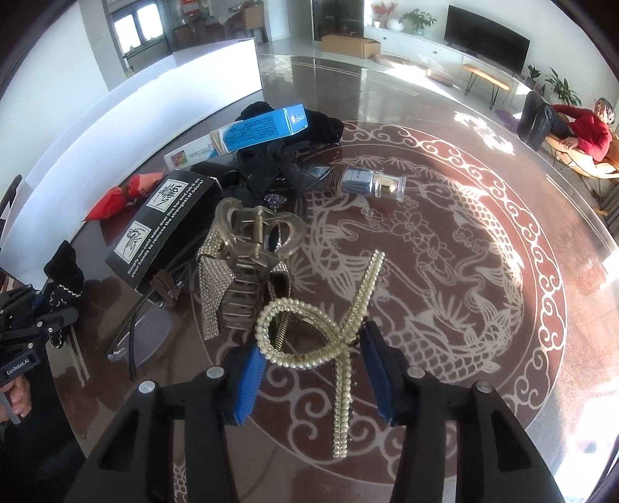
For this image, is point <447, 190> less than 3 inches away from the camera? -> no
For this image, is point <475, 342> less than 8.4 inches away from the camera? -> yes
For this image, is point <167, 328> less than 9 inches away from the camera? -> yes
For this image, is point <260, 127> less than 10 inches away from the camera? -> yes
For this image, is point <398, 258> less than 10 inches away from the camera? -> yes
